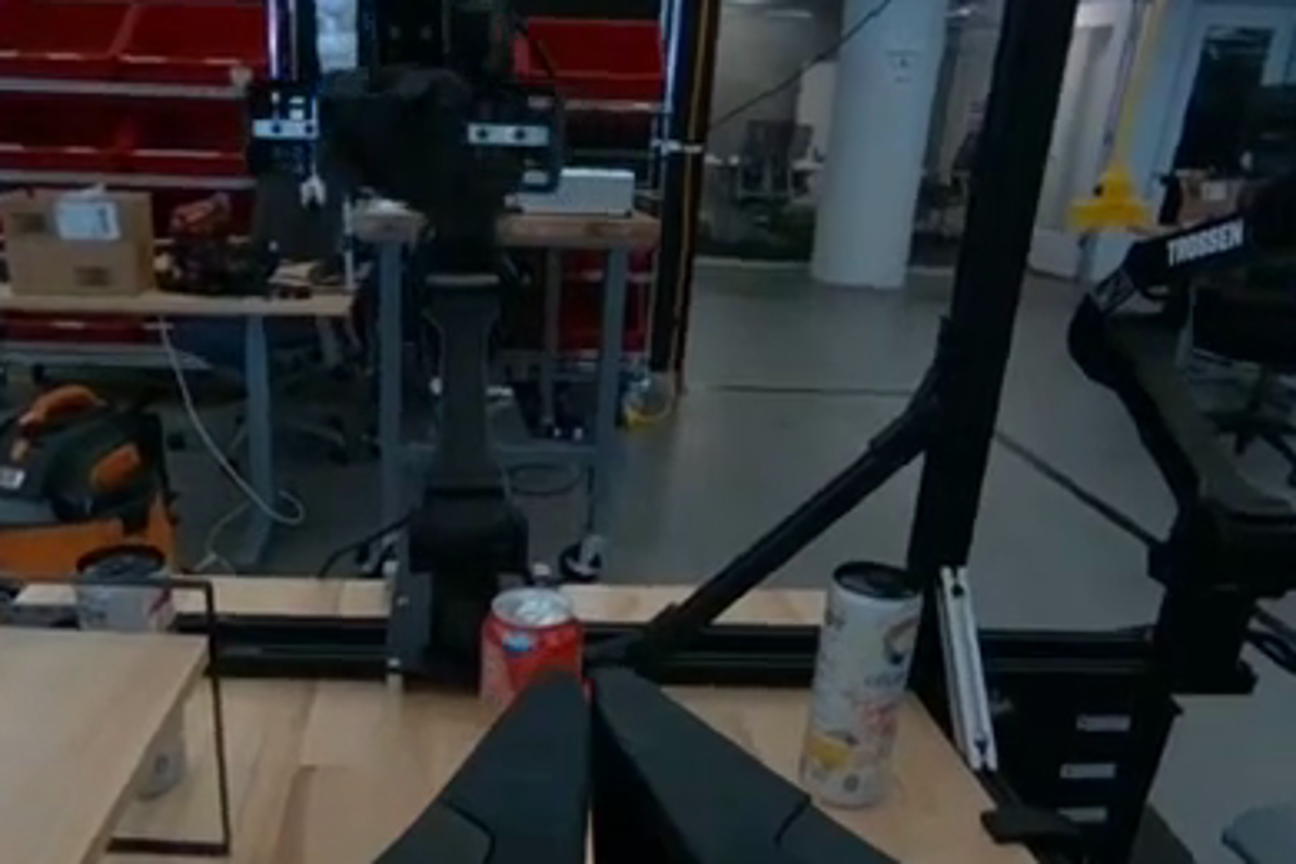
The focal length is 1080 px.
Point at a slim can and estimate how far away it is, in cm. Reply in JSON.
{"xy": [875, 599], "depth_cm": 66.1}
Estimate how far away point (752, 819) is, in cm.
7.2
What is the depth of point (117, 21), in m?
3.57
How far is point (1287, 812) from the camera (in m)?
0.81
